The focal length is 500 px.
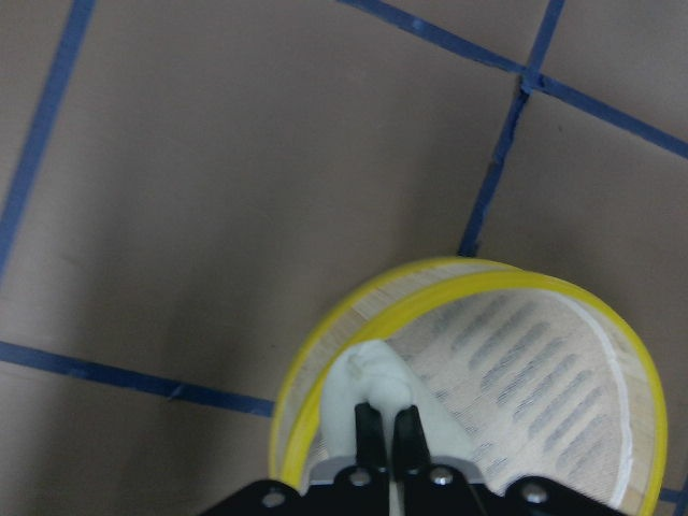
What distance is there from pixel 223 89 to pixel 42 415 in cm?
20.0

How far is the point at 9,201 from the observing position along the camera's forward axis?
0.251 meters

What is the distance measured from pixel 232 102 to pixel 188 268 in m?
0.093

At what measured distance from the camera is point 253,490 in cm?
10.9

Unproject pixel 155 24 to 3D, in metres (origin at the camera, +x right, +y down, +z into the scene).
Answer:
(-0.099, -0.121, 0.256)

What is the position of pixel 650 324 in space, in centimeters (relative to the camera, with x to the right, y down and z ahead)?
(21.4, 4.5, 34.9)

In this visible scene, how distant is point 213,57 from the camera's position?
264 millimetres

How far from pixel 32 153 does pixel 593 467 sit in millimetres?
339

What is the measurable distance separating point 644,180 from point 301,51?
24.0 cm

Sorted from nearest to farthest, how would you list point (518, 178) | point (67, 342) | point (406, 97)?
point (67, 342)
point (406, 97)
point (518, 178)

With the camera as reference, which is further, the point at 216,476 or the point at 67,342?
the point at 216,476

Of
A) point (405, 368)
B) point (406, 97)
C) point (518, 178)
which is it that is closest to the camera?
point (405, 368)

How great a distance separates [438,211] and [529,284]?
0.080m

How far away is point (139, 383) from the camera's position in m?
0.276

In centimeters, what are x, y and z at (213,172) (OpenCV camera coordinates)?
(-7.3, -4.8, 27.1)

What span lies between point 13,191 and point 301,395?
0.178 m

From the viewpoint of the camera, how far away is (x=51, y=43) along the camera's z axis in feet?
0.809

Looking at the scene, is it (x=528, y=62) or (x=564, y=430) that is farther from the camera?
(x=528, y=62)

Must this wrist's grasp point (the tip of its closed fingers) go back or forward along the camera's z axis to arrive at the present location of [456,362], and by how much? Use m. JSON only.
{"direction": "forward", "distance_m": 0.108}

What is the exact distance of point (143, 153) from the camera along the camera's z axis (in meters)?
0.262

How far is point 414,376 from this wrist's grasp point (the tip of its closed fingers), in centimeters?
2.2

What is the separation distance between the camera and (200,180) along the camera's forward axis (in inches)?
10.65

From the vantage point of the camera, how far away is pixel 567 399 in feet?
0.922

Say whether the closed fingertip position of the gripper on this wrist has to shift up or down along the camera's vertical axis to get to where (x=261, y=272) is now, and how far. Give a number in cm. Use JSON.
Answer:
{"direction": "up", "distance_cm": 5.0}

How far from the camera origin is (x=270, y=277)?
0.285m

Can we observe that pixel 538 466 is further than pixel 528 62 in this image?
No

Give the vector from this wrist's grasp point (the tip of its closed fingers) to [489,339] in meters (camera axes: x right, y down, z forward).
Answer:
(0.064, -0.015, 0.108)
